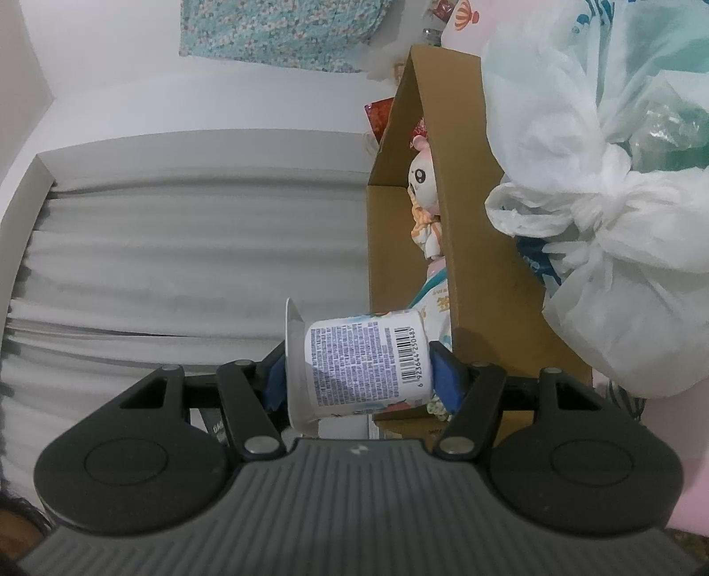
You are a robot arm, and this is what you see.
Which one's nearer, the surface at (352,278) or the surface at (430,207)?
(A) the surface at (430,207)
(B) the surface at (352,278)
(A) the surface at (430,207)

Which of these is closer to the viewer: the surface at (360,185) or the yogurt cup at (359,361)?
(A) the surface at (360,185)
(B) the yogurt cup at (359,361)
(B) the yogurt cup at (359,361)

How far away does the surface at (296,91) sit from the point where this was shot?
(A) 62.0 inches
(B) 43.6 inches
(A) 62.0 inches

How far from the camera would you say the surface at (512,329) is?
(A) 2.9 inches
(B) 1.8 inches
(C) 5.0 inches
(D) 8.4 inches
(D) 8.4 inches

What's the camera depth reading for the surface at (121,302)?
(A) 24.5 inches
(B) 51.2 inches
(B) 51.2 inches

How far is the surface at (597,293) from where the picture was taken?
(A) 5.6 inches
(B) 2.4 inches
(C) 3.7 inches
(A) 5.6 inches

